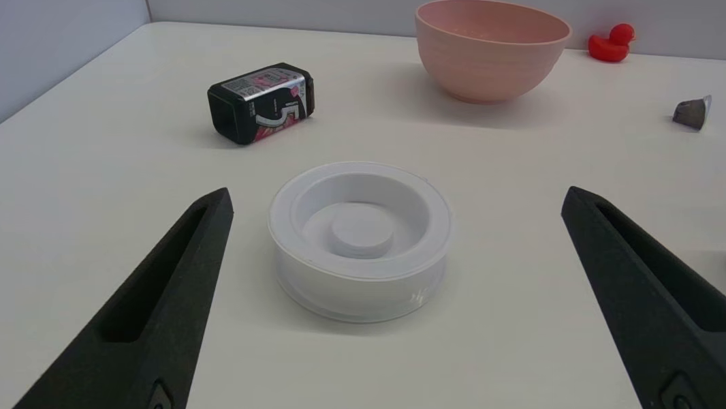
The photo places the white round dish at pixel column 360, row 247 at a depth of 245 mm.
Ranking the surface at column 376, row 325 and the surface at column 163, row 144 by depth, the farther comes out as the surface at column 163, row 144.
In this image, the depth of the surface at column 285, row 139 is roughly 374 mm.
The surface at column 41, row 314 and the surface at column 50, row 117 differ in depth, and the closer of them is the surface at column 41, row 314.
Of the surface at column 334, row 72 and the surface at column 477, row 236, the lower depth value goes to the surface at column 477, row 236.
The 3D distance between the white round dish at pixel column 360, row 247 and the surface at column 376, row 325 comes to 44 mm.
